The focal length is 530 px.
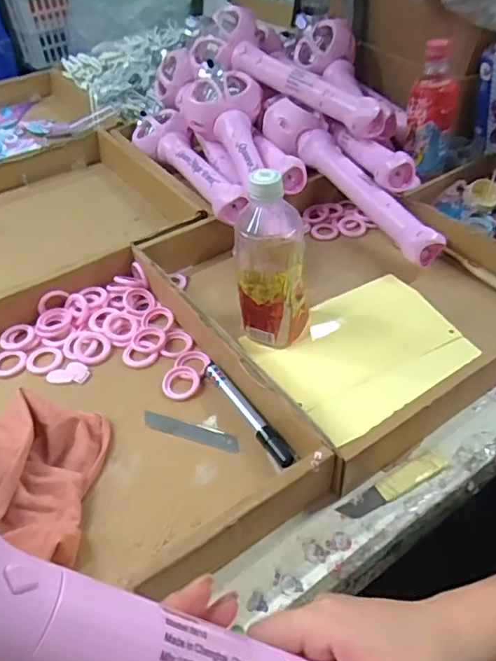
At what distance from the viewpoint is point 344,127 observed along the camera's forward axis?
2.442ft

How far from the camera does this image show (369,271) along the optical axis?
661 millimetres

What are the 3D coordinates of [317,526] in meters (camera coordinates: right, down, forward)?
(0.056, 0.158, 0.435)

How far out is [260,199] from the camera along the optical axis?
1.566 feet

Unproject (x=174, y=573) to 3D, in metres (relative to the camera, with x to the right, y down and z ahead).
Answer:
(-0.050, 0.166, 0.370)

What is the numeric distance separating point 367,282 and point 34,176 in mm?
563

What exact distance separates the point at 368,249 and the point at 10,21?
1.899 metres

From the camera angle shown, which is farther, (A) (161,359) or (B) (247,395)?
(A) (161,359)

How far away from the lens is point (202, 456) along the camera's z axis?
0.481 m

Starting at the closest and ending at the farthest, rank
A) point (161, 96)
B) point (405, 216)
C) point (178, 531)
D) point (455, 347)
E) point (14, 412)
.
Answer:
point (178, 531)
point (14, 412)
point (455, 347)
point (405, 216)
point (161, 96)

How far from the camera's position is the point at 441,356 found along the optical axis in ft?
1.830

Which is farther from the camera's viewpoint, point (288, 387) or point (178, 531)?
point (288, 387)

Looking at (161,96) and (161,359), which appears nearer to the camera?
(161,359)

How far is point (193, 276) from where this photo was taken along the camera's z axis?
26.63 inches

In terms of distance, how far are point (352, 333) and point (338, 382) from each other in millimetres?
65

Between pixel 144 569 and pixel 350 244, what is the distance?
1.552 ft

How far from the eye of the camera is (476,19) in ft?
2.355

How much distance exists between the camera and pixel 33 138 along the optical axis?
37.47 inches

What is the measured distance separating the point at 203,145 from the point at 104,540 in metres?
0.600

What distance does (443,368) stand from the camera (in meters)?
0.550

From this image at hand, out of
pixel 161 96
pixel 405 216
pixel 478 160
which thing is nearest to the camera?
pixel 405 216

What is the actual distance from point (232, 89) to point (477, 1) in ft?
1.151

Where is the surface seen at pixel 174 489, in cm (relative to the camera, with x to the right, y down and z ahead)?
(-6.3, 13.5, 46.1)
